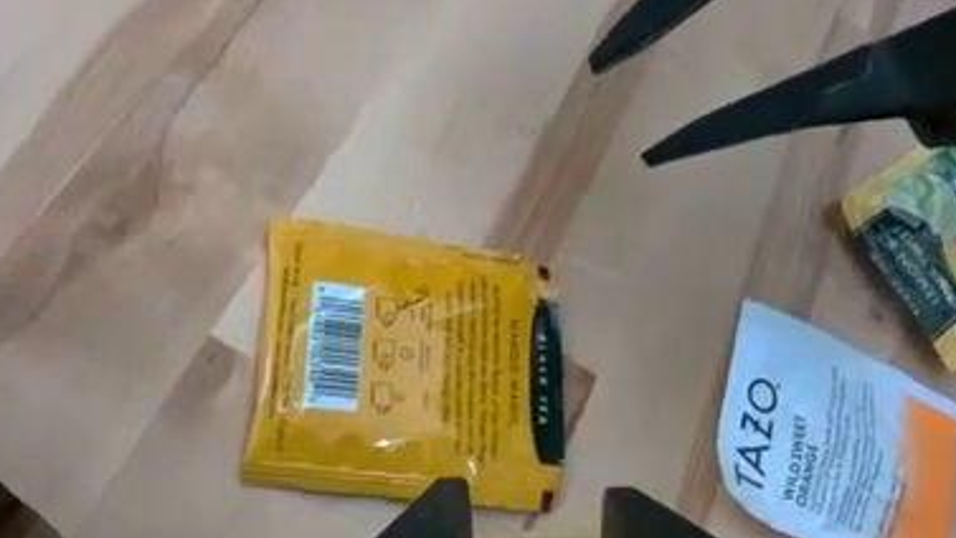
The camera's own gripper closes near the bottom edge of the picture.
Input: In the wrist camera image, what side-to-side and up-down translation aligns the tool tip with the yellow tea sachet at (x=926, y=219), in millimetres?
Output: right: 143 mm and up: 11 mm
